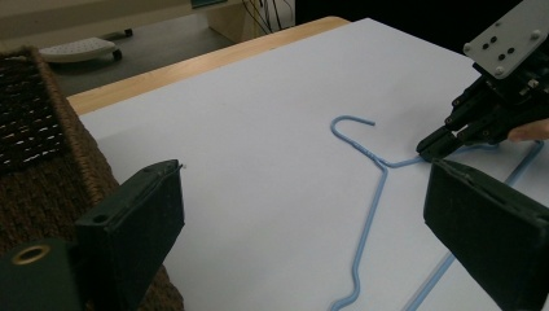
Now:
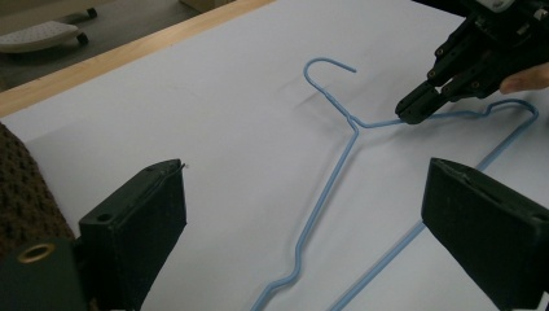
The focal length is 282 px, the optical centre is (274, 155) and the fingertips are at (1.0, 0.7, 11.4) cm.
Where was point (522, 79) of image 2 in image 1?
[526, 131]
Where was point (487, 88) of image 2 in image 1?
[496, 136]
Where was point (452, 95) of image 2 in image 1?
[466, 140]
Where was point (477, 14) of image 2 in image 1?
[486, 77]
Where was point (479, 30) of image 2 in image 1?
[489, 88]
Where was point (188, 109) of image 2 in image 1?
[237, 125]
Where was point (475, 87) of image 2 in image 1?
[486, 135]
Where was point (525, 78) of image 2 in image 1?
[528, 130]
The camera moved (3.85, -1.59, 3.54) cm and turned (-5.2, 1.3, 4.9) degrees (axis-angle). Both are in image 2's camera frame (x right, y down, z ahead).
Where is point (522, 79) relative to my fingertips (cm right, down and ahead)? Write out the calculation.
Match in image 1: (526, 131)
Lens distortion: small
Without the rotation = (526, 131) rotated by (5.2, -1.3, -4.9) degrees = (514, 85)
Shift in x = 514 - 522 = -8 px, too small to triangulate
Depth ≈ 22.5 cm
Right of the camera ≈ 20.0 cm
Down from the camera ≈ -6.1 cm
From the fingertips = (right, down, depth) - fingertips = (20.0, -6.1, 22.5) - (1.0, 0.7, 11.4) = (19.0, -6.8, 11.1) cm
Between the fingers? no
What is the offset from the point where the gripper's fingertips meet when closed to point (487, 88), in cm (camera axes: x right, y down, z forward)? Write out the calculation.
Match in image 1: (496, 136)
Lens distortion: too large to triangulate
Depth ≈ 23.9 cm
Right of the camera = (x - centre x) × depth / focal length = (487 - 274) × 23.9 / 282 = 18.1 cm
Down from the camera = (y - centre y) × depth / focal length = (88 - 155) × 23.9 / 282 = -5.7 cm
From the fingertips = (right, down, depth) - fingertips = (18.1, -5.7, 23.9) - (1.0, 0.7, 11.4) = (17.1, -6.4, 12.5) cm
Between the fingers? no
